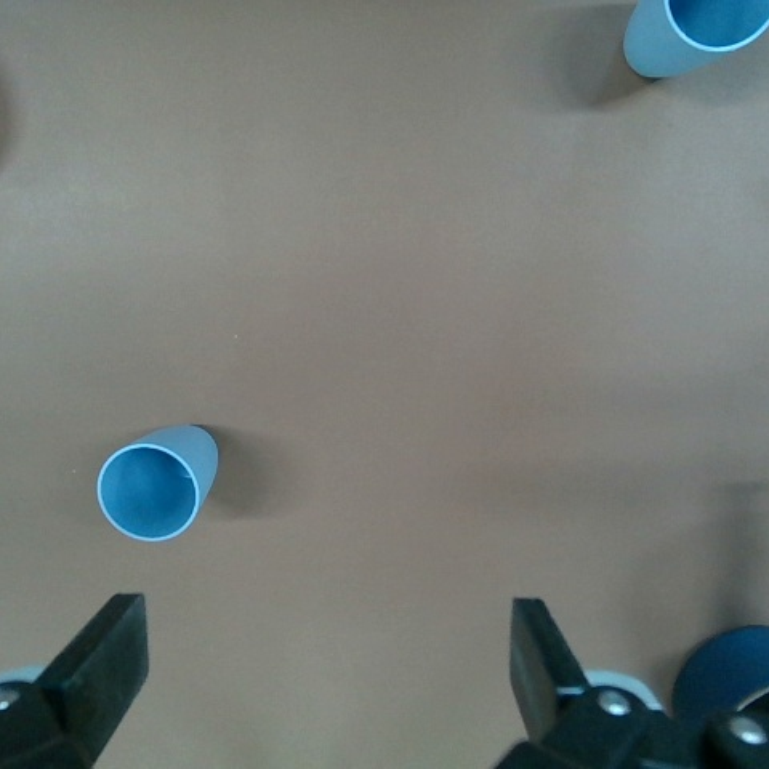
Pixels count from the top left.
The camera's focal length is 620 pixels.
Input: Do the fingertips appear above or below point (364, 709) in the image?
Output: above
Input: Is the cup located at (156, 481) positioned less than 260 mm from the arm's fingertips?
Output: nope
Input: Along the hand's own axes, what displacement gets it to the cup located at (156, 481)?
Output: left 176 mm, then down 65 mm, then forward 369 mm
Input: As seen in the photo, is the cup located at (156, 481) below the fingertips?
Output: nope
